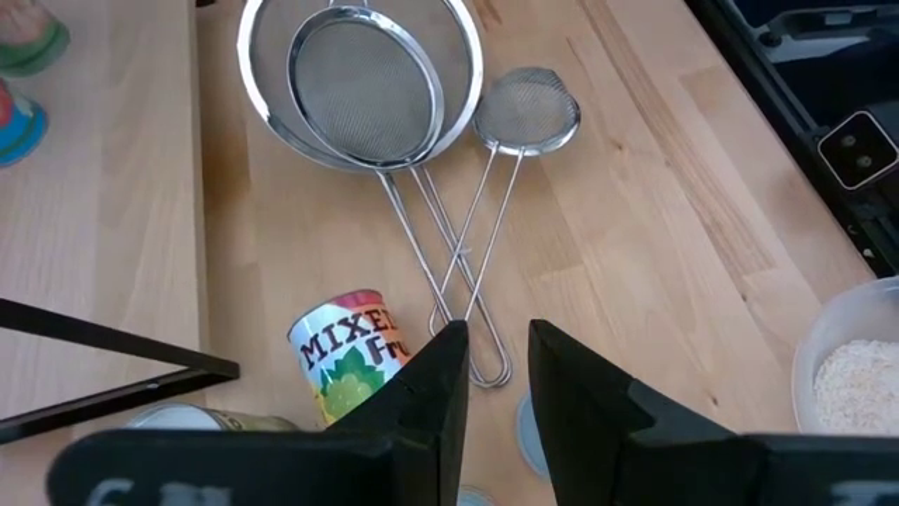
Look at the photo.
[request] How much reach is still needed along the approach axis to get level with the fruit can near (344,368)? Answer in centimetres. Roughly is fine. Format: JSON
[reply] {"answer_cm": 12}
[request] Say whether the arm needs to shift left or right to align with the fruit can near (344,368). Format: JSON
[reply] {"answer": "left"}
